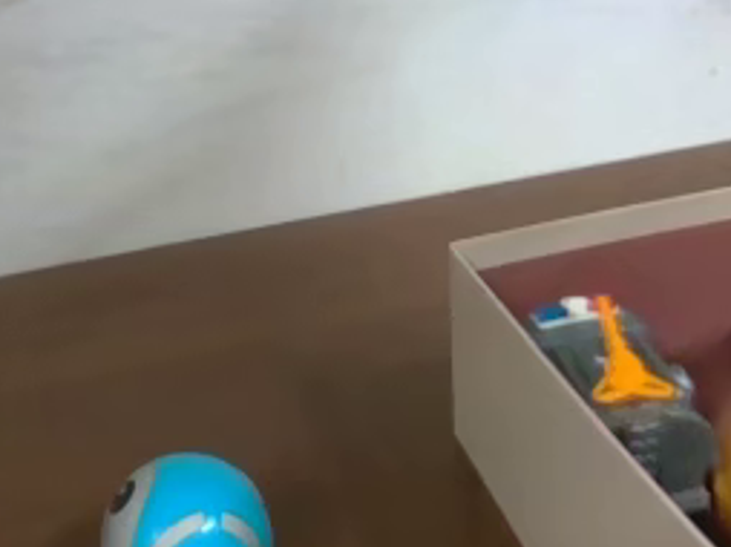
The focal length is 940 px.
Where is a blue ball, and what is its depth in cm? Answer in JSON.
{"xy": [191, 545], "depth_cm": 30.4}
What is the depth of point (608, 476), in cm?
25.5
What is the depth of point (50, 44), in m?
0.561
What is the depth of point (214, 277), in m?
0.578
